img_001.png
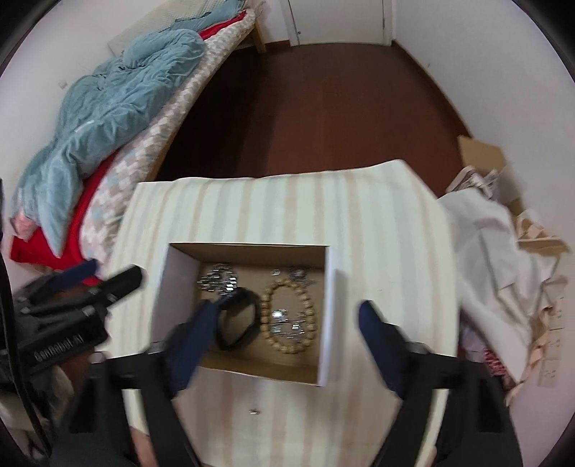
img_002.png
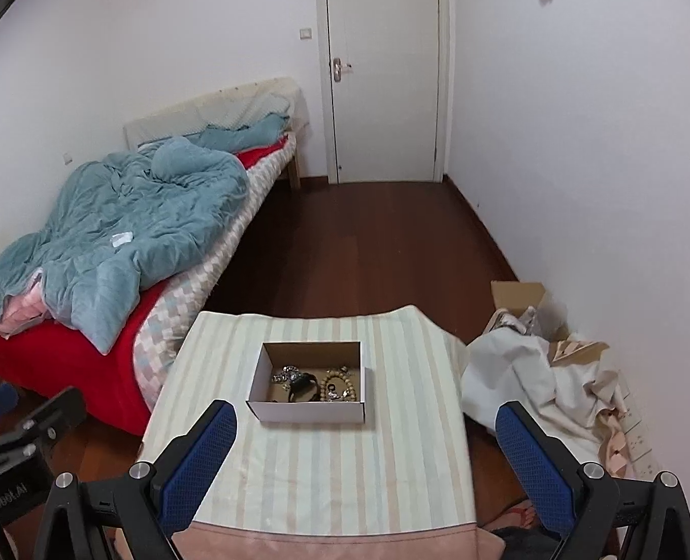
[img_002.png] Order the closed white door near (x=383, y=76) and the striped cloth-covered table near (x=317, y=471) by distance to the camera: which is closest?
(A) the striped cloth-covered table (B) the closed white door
A
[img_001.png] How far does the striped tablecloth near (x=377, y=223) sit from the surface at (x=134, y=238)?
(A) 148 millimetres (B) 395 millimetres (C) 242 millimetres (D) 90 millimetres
B
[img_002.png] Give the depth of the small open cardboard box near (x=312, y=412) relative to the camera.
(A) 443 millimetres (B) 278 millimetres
A
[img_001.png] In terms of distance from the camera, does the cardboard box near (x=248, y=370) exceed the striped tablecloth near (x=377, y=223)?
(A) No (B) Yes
A
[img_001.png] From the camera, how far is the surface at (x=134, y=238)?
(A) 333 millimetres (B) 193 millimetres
A
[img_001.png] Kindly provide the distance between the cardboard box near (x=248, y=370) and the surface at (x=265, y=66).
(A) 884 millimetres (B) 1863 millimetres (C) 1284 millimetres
B
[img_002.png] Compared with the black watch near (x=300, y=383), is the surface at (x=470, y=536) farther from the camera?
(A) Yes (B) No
B
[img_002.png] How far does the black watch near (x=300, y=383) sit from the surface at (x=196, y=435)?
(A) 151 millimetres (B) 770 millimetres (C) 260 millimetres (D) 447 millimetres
D
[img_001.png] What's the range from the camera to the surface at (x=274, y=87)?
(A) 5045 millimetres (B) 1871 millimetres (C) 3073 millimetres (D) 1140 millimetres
D
